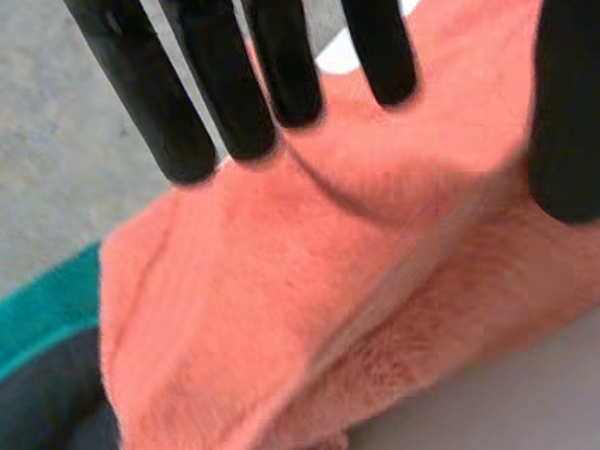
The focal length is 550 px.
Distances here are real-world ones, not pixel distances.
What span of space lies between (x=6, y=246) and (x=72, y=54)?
21.1 centimetres

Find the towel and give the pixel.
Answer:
(321, 321)

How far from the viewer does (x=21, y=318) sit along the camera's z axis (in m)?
0.317

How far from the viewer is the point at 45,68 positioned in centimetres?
57.7

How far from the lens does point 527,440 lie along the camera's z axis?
0.136 m

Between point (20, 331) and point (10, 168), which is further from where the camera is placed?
point (10, 168)

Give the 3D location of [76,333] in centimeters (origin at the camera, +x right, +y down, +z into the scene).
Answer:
(-10.8, 5.3, 28.1)

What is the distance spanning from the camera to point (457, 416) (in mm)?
154

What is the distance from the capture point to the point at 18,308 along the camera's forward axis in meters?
0.324

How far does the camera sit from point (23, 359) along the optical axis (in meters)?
0.278

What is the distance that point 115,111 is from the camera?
60.6cm

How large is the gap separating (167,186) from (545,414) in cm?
55.2

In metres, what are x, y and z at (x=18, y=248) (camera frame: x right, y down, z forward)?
(-0.291, 0.023, 0.602)

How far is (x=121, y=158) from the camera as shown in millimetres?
617

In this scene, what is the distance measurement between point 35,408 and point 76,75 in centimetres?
42.3

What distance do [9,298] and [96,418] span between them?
0.110 metres
